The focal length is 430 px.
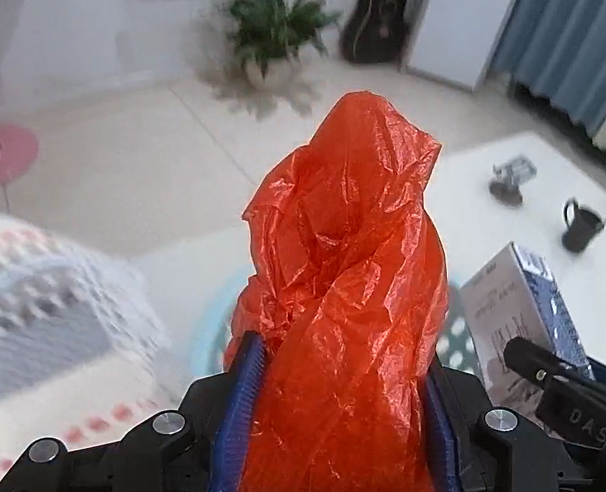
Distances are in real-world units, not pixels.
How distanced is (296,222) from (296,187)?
0.012 m

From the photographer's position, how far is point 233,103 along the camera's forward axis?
1.756 meters

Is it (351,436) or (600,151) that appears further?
(600,151)

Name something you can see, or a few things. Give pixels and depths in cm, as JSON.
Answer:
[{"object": "crumpled orange plastic bag", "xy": [345, 303], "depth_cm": 9.9}]

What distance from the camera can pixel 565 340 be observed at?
20.0 cm

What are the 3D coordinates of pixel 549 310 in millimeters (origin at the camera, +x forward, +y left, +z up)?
(211, -137, -37)

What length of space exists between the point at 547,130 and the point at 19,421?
2.739 metres

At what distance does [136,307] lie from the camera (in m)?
0.211

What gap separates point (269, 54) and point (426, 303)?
1764mm

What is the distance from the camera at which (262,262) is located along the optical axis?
0.123m

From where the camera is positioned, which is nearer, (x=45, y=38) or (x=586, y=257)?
(x=586, y=257)

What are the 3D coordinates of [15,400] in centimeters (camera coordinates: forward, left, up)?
(15.8, 13.5, -7.2)

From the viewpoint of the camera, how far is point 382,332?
0.094 m

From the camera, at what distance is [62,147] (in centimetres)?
139.4

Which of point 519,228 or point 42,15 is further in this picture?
point 42,15

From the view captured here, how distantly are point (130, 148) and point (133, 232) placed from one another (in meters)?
0.423

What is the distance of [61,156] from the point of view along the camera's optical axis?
1362 millimetres

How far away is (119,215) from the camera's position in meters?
1.228
